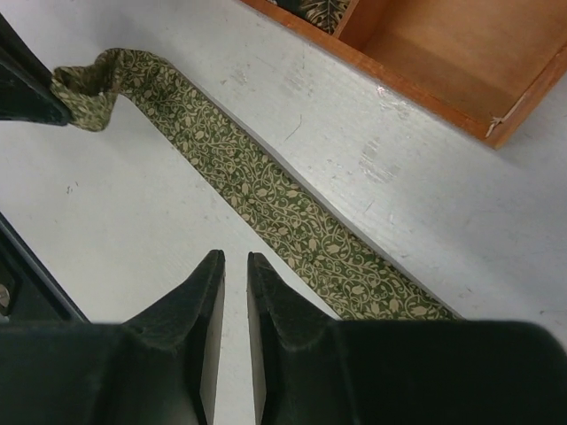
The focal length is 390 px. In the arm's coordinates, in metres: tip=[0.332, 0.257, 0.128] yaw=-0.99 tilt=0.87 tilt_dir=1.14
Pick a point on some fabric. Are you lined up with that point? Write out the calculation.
Fabric: pixel (363, 288)
Spot straight below the gripper: (329, 216)
Error right in the picture ≈ 0.023 m
Error up in the picture ≈ -0.043 m
Picture right, in the arm's axes = (cos(yaw), sin(yaw)) = (cos(-0.99), sin(-0.99)) = (0.549, -0.836)
Picture up, in the arm's axes = (-sin(yaw), cos(yaw)) = (0.836, 0.549)
Move = error right × picture right + error up × picture up = 0.023 × (0.549, -0.836) + (-0.043) × (0.836, 0.549) = (-0.023, -0.043) m
New position = tip + move = (0.332, 0.257) + (-0.023, -0.043) = (0.309, 0.214) m
Length of the move = √((-0.023)² + (-0.043)²) = 0.049 m
Lined up (within 0.02 m)? 0.049 ≥ 0.02, so no
